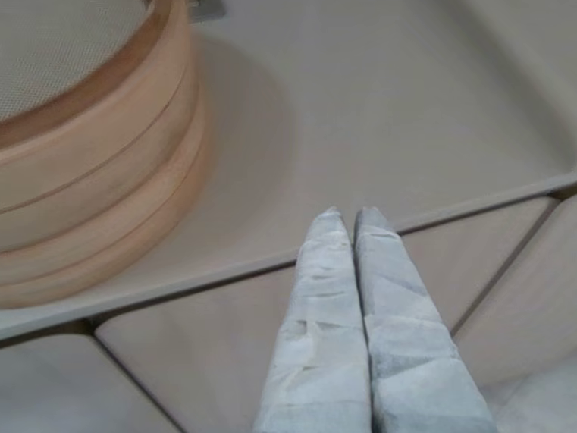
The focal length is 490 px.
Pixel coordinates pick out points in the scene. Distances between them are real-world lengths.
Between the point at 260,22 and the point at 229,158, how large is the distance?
16.4cm

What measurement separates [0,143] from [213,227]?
0.155m

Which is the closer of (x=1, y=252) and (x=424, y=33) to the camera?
(x=1, y=252)

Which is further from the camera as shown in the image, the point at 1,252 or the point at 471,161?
the point at 471,161

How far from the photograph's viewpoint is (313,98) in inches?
16.71

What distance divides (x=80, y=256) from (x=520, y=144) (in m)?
0.343

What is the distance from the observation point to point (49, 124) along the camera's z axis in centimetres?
24.1

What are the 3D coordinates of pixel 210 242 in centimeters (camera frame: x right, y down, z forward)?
(-5.5, 1.9, 35.3)

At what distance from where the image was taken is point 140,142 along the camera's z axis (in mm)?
288

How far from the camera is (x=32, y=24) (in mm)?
329

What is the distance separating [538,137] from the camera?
15.89 inches

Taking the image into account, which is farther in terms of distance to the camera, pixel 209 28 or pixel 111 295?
pixel 209 28

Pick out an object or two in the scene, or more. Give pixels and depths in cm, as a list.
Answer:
- low steamer (7, 193): 24.9 cm

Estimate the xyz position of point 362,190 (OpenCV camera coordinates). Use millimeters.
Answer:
(56, -19, 371)

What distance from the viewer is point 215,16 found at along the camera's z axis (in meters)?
0.484

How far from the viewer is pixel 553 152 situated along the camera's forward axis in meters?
0.396

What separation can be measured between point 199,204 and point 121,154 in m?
0.098

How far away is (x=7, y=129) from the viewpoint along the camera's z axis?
9.25 inches
